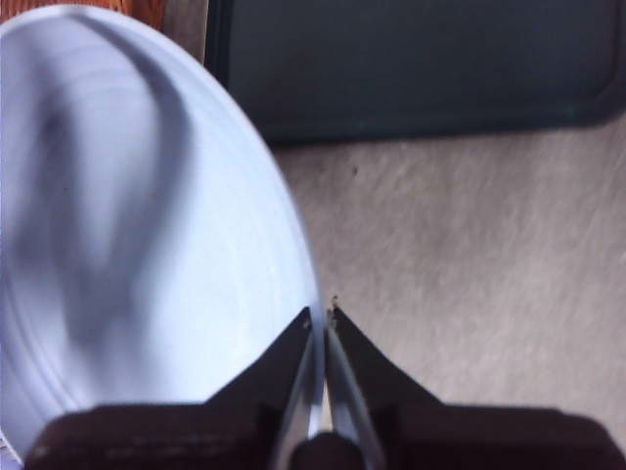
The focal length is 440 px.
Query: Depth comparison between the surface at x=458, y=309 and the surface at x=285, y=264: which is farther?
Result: The surface at x=458, y=309 is more distant.
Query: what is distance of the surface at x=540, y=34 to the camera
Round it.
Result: 0.22 metres.
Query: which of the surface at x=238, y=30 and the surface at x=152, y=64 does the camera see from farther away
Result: The surface at x=238, y=30.
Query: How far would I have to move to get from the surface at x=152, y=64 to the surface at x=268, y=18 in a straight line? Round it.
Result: 0.19 metres or so.
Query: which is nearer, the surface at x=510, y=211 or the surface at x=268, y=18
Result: Closer: the surface at x=510, y=211
